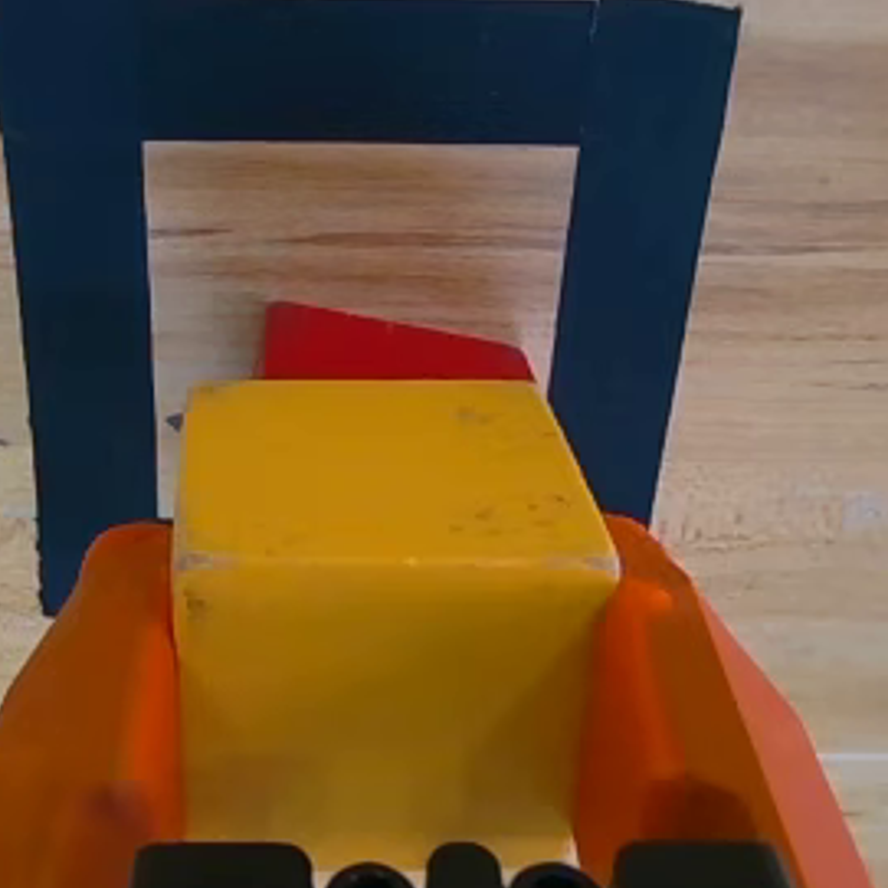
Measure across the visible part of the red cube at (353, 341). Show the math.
True span: about 3.6 cm
Edges: (264, 340), (499, 343)
Span in the image = sqrt((499 - 264)^2 + (343 - 340)^2) = 235 px
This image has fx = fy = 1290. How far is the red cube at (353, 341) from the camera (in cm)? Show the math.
Depth = focal length * true span / span in the image = 1290 * 3.6 / 235 = 19.8 cm
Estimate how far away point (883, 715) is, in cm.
23.3
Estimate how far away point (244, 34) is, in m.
0.176
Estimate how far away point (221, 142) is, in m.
0.183
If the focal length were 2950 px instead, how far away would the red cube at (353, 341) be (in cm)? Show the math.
Depth = focal length * true span / span in the image = 2950 * 3.6 / 235 = 45.2 cm
